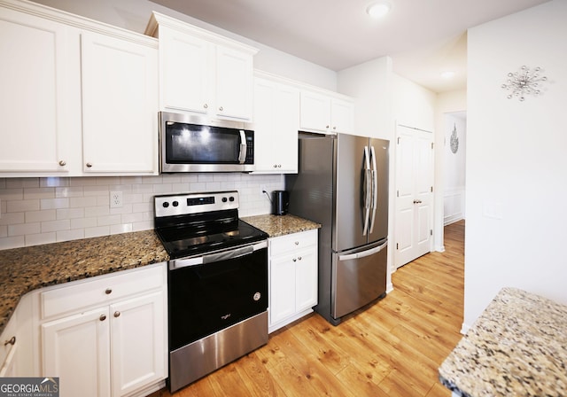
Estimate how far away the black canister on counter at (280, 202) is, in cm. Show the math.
Opposite edges: (280, 189), (280, 215)
Actual size ≈ 28.5 cm
Size in pixels = 215 − 189 = 26 px
Focal length ≈ 250 px
Distance from the camera = focal length × actual size / size in pixels = 250 × 28.5 / 26 = 274.0 cm
